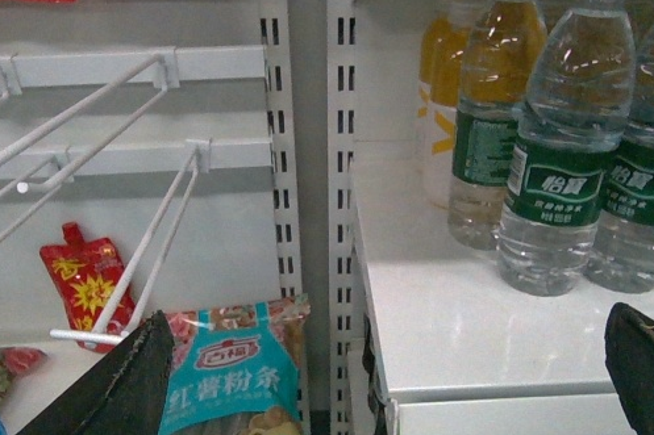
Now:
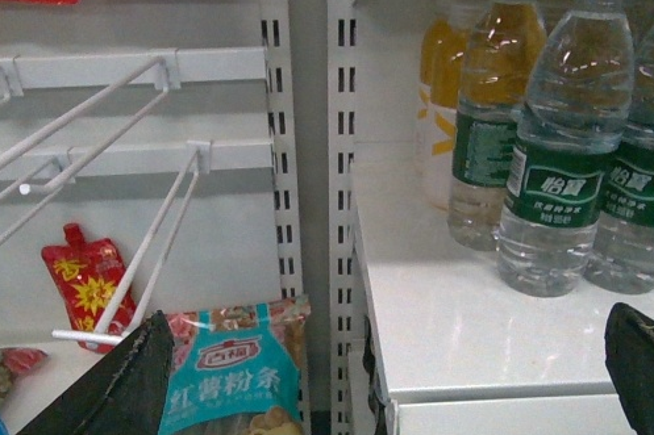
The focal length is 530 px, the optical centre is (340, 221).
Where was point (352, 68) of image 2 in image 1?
[351, 67]
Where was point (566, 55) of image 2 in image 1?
[567, 53]
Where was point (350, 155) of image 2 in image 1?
[350, 154]
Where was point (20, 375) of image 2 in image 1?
[19, 374]
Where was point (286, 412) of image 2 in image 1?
[285, 411]
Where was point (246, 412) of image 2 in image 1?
[246, 411]
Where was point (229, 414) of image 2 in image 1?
[228, 414]
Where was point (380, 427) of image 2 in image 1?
[380, 427]
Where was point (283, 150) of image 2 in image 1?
[282, 149]
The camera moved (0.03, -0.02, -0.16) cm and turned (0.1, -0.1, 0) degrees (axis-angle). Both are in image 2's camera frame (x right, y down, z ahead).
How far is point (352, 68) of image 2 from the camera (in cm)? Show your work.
Match in image 1: (351, 67)
Lens distortion: small
Without the rotation = (351, 67) rotated by (-0.1, 0.1, 0) degrees = (352, 68)
Parallax in x = 352 - 352 = 0 px, too small to triangulate
Depth by eye ≈ 56.0 cm
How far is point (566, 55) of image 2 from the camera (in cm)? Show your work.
Match in image 1: (567, 53)
Lens distortion: small
Without the rotation = (567, 53) rotated by (-0.1, 0.1, 0) degrees = (568, 54)
Parallax in x = 568 - 566 = 2 px, too small to triangulate
Depth by eye ≈ 32.0 cm
